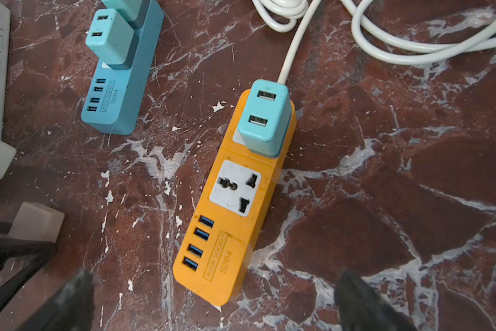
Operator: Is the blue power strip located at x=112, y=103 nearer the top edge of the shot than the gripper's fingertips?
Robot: Yes.
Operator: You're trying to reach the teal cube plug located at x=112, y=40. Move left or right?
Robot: With the gripper as reference, the teal cube plug located at x=112, y=40 sits to the left.
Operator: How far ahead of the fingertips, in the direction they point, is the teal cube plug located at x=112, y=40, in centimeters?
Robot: The forward offset of the teal cube plug located at x=112, y=40 from the gripper's fingertips along the gripper's axis is 21 cm.
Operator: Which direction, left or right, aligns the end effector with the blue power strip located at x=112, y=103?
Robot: The blue power strip located at x=112, y=103 lies to the gripper's left.
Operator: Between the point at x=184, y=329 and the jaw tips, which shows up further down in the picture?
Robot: The point at x=184, y=329 is further down in the picture.
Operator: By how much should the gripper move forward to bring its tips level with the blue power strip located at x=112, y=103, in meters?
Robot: The forward distance from the fingertips along the approach axis to the blue power strip located at x=112, y=103 is 0.21 m.
